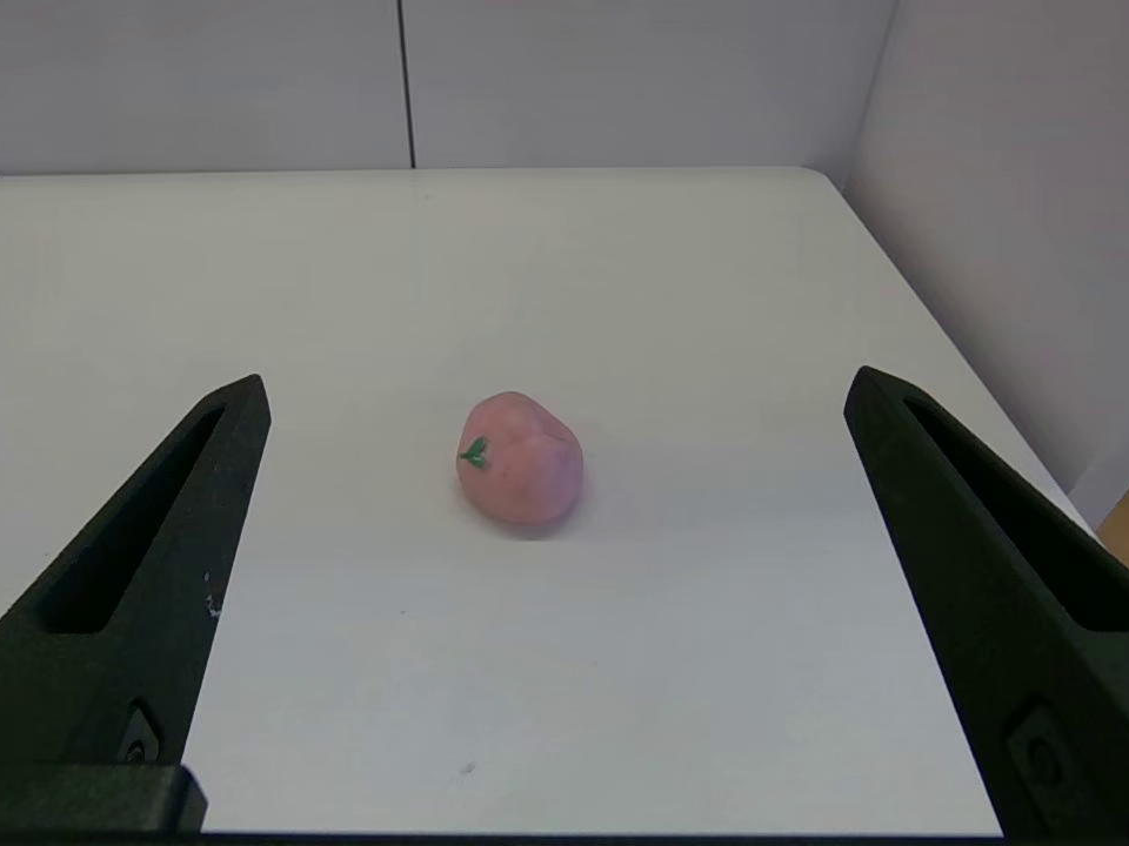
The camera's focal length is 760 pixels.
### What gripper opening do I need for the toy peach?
Just about 54 mm.

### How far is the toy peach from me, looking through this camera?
It's 310 mm away.

